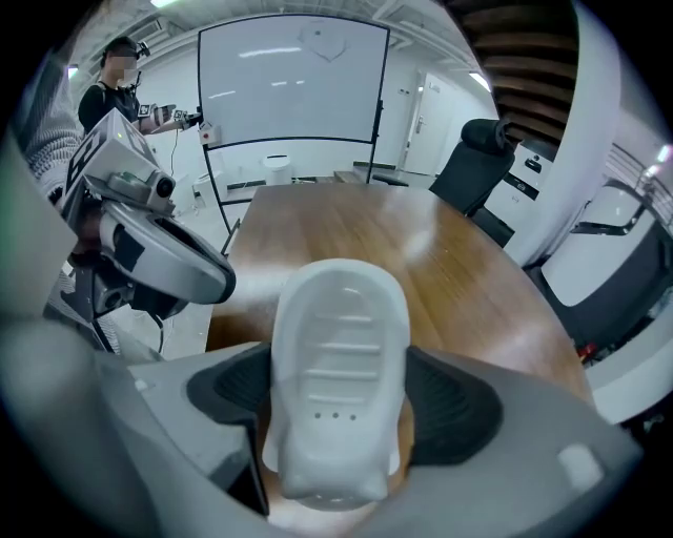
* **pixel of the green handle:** not found
* **brown wooden table (x, y):** column 464, row 263
* **point column 299, row 179 / point column 470, row 158 distance (m):** 2.6
* **point column 310, row 141 observed depth (m):** 2.1
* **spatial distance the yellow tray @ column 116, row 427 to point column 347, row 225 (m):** no yellow tray in view
